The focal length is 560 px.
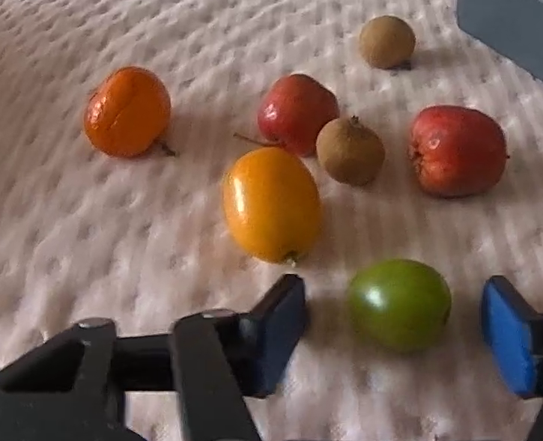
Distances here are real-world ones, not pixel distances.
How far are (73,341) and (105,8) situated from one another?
293mm

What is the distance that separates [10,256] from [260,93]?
13.1 cm

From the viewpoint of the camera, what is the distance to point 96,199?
0.220 meters

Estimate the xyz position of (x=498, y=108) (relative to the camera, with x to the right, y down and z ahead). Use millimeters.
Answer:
(96, -47, 221)

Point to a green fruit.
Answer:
(398, 305)

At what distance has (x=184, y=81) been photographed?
26.6 centimetres

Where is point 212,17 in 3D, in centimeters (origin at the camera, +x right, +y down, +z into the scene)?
(-3.7, -11.4, 30.6)

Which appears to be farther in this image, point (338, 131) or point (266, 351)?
point (338, 131)

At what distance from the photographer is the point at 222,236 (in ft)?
0.658

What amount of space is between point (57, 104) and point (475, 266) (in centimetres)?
21.6

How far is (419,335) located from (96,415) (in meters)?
0.100

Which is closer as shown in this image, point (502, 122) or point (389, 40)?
point (502, 122)

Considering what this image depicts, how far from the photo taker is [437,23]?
0.882 feet

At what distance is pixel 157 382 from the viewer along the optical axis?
0.100 meters

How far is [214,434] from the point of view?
7.0 cm

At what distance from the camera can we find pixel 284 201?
0.174 m

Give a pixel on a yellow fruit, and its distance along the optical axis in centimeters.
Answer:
(271, 204), 17.3 centimeters

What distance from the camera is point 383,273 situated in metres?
0.154

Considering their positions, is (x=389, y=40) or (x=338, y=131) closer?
(x=338, y=131)
